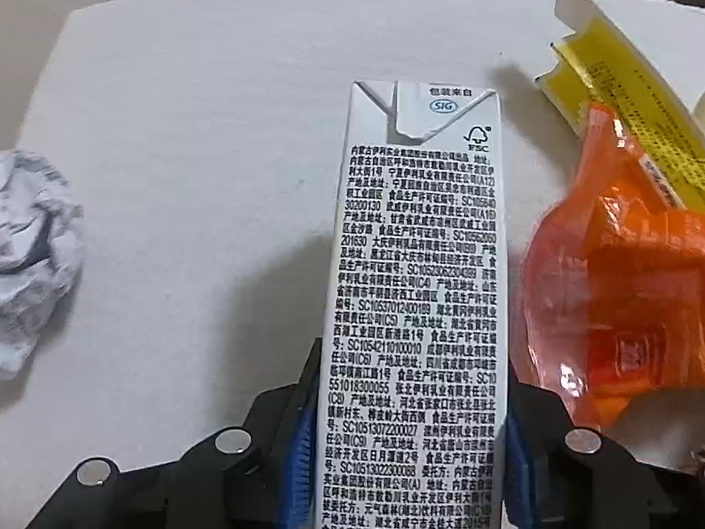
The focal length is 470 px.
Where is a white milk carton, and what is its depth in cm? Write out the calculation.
Location: (420, 273)
Edges: (324, 322), (505, 330)
Apparent size = √((505 − 324)² + (330 − 322)²) = 181 px
Real size ≈ 3.6 cm
Depth = focal length × real size / apparent size = 470 × 3.6 / 181 = 9.3 cm
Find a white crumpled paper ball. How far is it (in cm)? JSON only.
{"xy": [5, 258], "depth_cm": 10.7}
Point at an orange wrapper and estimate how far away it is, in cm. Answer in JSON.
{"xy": [655, 304], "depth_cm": 13.9}
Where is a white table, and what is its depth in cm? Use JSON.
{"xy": [224, 88], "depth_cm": 19.5}
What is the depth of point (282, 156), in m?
0.185
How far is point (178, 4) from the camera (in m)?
0.216
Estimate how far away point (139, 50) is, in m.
0.200
